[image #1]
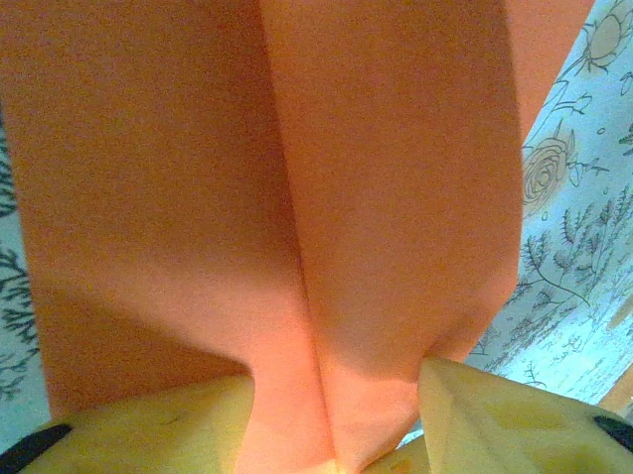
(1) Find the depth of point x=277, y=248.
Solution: 7.3 cm.
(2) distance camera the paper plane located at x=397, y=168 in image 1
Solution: 7.5 cm.
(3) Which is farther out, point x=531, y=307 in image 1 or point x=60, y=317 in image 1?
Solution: Point x=531, y=307 in image 1.
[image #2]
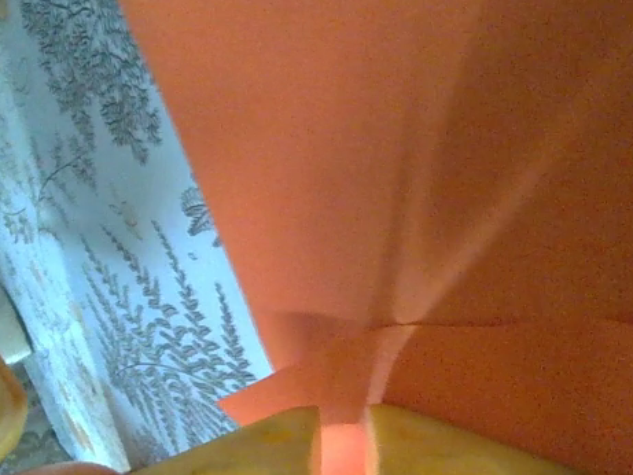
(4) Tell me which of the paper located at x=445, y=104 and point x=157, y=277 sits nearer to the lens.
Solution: The paper located at x=445, y=104.
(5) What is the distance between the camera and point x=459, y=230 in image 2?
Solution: 6.7 cm.
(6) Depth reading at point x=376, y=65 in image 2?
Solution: 6.5 cm.
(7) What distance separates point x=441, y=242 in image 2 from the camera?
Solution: 6.9 cm.
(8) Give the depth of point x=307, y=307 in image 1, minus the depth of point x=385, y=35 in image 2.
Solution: 2.1 cm.
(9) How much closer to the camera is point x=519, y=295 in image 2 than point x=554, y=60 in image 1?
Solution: 2.4 cm.
